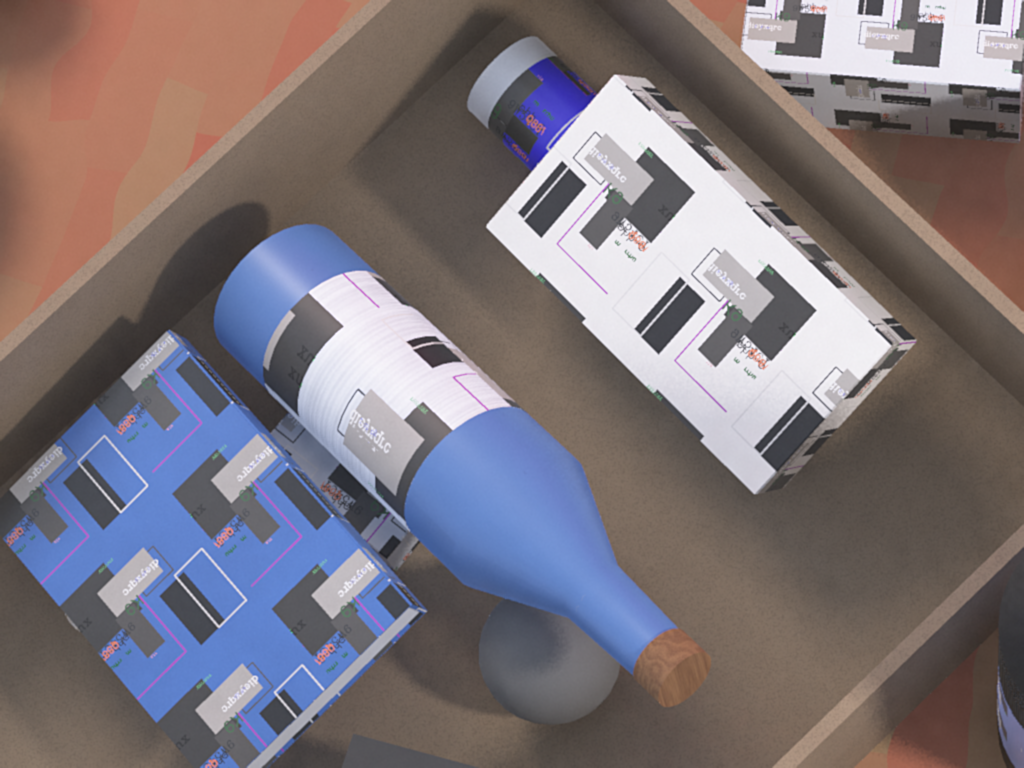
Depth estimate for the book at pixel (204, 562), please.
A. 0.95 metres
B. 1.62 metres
B.
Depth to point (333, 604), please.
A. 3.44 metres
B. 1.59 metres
B.
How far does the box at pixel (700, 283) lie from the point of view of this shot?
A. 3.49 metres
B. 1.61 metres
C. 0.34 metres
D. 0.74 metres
B.
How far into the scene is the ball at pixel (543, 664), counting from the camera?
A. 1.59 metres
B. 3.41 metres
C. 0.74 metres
A.
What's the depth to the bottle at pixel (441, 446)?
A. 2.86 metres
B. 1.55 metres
B.
